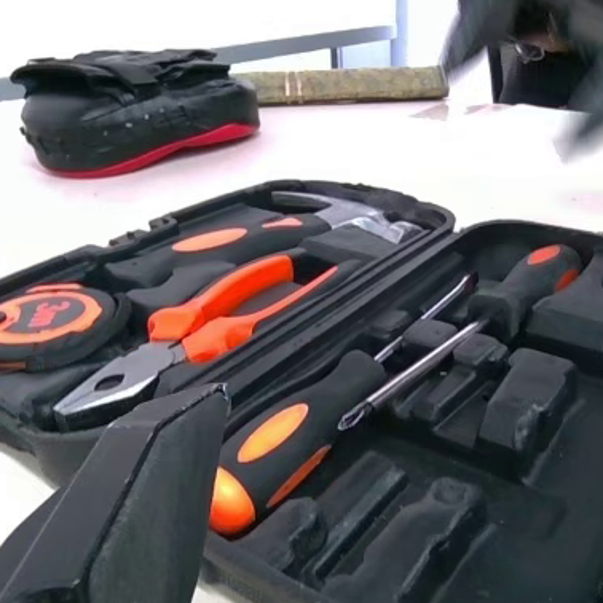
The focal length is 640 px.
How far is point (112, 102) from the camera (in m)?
0.49
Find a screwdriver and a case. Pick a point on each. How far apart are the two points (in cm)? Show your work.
Screwdriver: at (273, 452), depth ~ 18.6 cm
Case: at (479, 551), depth ~ 17.4 cm
Gap in the image plane ~ 6.4 cm
Depth gap = 18.6 - 17.4 = 1.2 cm
Distance = sqrt(gap in the image plane**2 + depth gap**2) = sqrt(6.4**2 + 1.2**2) = 6.5 cm
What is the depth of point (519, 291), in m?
0.27
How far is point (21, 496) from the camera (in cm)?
19.5
